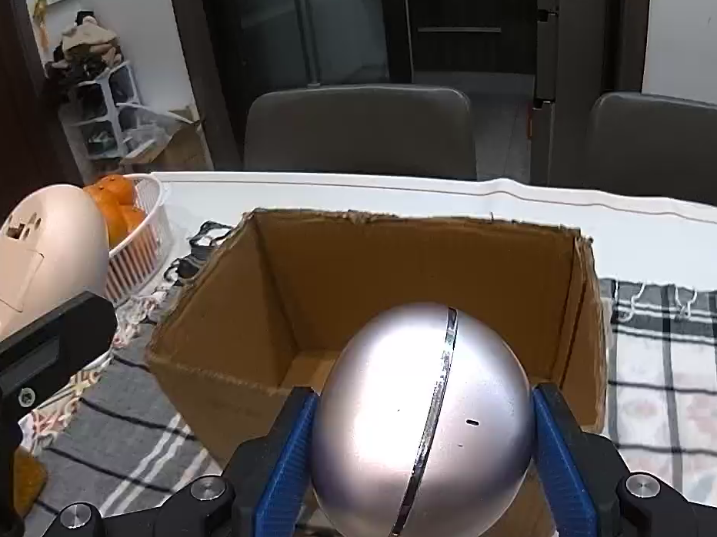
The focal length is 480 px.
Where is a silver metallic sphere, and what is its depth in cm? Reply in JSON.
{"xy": [420, 429], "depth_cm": 9.4}
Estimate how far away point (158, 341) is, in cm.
23.0
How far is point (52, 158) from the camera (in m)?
1.469
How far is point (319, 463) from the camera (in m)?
0.099
